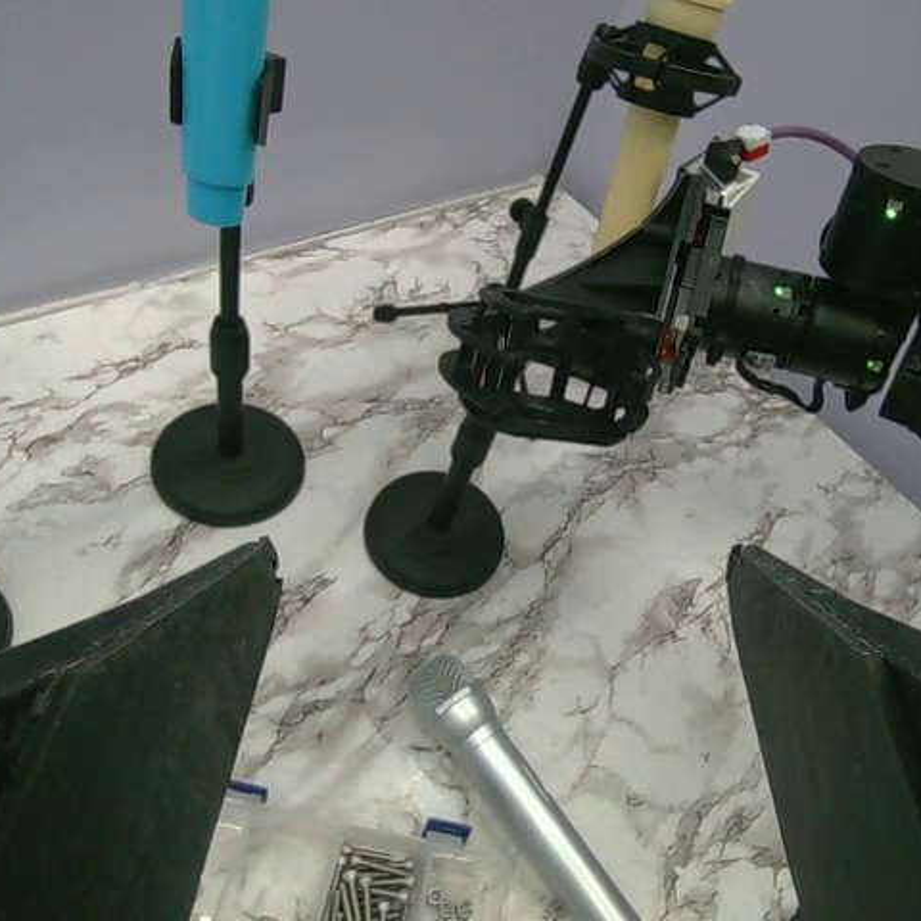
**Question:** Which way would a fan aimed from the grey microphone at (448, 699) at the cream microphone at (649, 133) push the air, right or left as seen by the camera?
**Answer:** right

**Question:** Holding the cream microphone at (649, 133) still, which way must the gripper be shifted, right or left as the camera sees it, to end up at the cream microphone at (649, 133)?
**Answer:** right

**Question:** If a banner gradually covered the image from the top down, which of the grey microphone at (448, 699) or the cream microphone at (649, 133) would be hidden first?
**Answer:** the cream microphone

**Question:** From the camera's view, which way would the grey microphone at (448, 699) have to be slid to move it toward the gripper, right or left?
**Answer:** right

